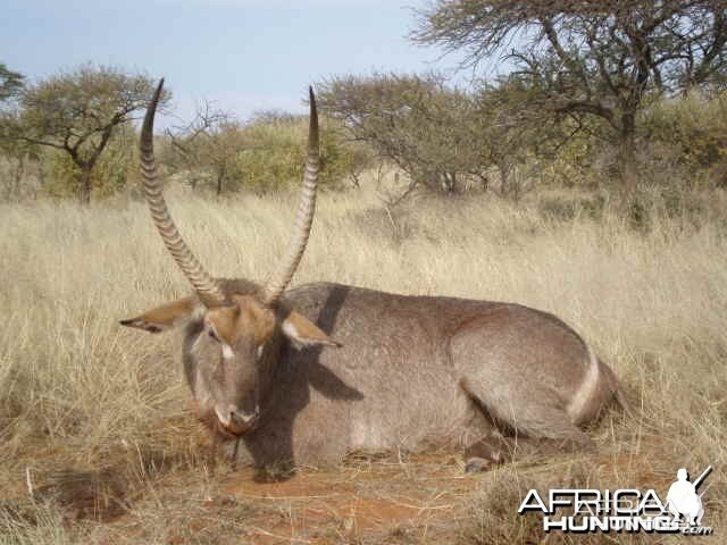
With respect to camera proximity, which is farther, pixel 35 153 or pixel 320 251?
pixel 35 153

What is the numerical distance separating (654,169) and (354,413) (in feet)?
34.9

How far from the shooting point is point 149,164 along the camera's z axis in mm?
3900

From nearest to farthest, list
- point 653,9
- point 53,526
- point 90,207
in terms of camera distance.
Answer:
1. point 53,526
2. point 653,9
3. point 90,207

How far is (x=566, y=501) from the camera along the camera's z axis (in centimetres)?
356

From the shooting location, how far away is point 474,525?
11.3 feet

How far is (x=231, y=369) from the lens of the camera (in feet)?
12.7

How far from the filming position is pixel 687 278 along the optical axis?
729 cm

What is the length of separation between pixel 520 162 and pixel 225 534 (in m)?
12.0

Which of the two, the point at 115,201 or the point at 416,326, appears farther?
the point at 115,201

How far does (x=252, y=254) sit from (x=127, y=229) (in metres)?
2.77

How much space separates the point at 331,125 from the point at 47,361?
1585 cm

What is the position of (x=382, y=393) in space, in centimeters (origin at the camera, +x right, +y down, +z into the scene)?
(12, 75, 470)

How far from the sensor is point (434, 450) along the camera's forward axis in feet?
15.4

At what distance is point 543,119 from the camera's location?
1165 centimetres

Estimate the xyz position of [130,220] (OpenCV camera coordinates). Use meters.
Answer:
(-3.64, -0.80, 11.84)

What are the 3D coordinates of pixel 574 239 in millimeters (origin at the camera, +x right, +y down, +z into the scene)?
(2688, -427, 9695)

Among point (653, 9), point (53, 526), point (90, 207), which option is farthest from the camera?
point (90, 207)

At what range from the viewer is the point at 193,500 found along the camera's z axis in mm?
3922

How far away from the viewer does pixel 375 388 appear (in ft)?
15.5

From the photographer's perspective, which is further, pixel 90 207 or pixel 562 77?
pixel 90 207

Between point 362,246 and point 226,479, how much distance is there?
5661mm

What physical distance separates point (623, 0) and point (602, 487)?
8.16 m
